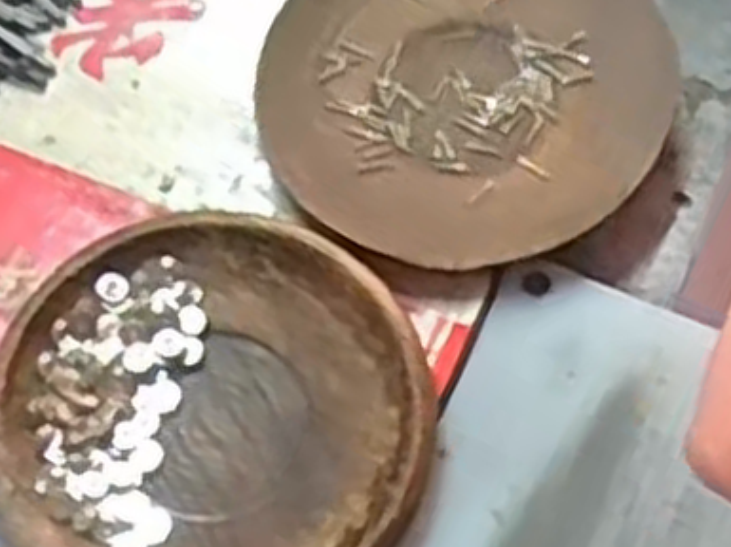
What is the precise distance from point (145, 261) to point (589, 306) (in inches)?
4.75

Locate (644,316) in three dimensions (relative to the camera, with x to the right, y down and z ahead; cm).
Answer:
(7.4, 1.1, 37.3)

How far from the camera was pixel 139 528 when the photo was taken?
1.155ft

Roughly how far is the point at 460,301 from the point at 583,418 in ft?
0.157

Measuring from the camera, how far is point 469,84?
1.347 ft

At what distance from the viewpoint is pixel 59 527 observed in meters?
0.351

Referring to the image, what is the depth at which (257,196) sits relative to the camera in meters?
0.402

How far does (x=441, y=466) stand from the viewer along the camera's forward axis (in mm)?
357

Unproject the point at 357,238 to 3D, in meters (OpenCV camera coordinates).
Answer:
(-0.002, -0.010, 0.385)

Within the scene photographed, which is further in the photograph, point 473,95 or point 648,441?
point 473,95

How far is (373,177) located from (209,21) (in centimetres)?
7.8

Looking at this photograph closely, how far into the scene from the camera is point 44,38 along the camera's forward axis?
1.417 feet

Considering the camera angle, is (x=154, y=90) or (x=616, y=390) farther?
(x=154, y=90)

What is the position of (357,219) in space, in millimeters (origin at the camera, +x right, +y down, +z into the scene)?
(-2, -15, 388)

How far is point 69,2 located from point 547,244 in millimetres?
170

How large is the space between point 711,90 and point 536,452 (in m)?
0.129

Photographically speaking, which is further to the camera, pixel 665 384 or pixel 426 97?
pixel 426 97

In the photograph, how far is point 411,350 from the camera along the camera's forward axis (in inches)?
14.25

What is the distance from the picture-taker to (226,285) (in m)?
0.382

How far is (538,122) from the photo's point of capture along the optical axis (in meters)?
0.401

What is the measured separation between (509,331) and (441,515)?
5.4 centimetres
